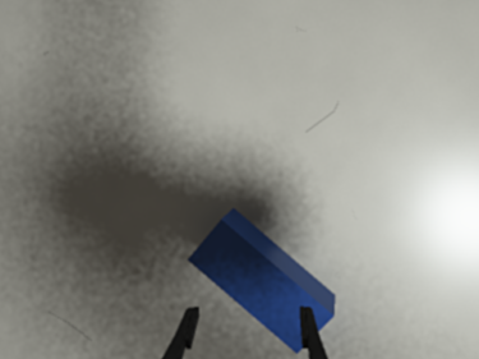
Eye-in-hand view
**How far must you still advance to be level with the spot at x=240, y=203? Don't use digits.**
Three inches.

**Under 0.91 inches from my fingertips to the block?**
No.

